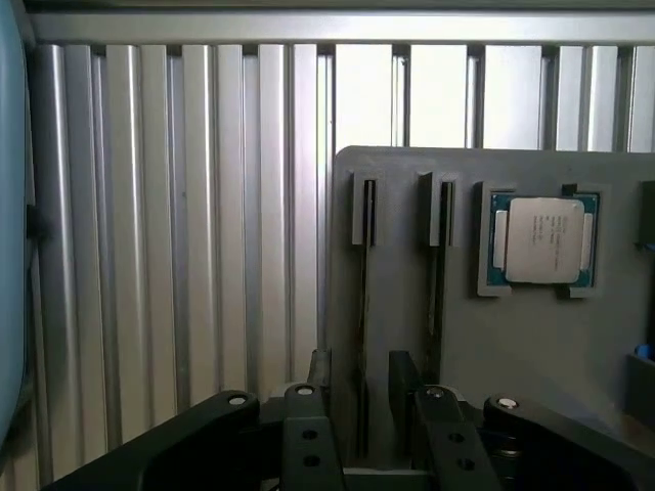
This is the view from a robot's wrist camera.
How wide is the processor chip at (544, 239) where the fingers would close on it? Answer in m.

approximately 0.039 metres

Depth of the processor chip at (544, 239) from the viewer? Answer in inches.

approximately 7.8 inches

